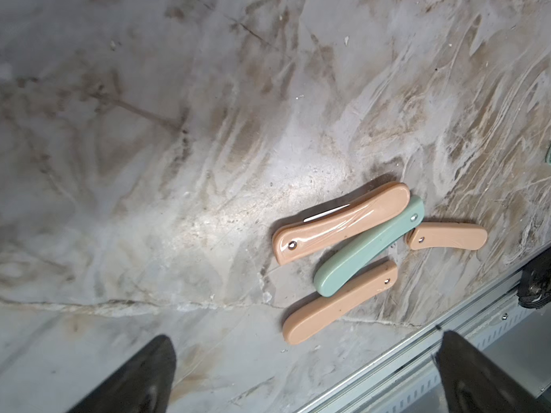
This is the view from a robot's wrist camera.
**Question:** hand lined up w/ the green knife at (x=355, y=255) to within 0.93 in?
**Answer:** no

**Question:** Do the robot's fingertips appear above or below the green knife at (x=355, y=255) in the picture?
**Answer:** Below.

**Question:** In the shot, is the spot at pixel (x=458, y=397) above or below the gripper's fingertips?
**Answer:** Below.

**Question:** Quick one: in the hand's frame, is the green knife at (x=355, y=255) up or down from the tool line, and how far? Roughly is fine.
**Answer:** Down 3 cm.

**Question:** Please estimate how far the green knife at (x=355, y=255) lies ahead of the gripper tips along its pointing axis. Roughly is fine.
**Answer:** 8 cm.

